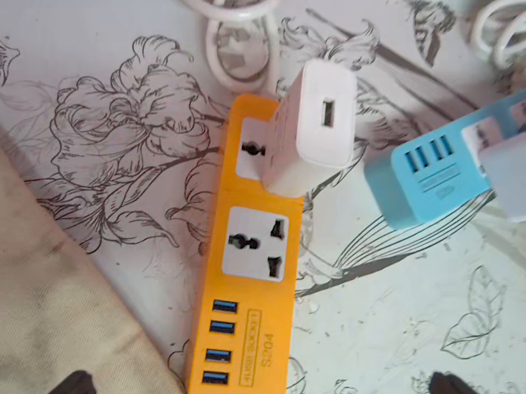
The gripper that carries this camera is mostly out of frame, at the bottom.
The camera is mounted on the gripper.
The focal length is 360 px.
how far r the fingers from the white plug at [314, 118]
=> 9.9 centimeters
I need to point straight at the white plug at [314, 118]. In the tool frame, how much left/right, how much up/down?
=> Right: 2.0 centimeters, up: 4.3 centimeters
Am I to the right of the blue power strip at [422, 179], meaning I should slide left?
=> Nope
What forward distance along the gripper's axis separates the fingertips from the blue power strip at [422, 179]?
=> 14.6 centimeters
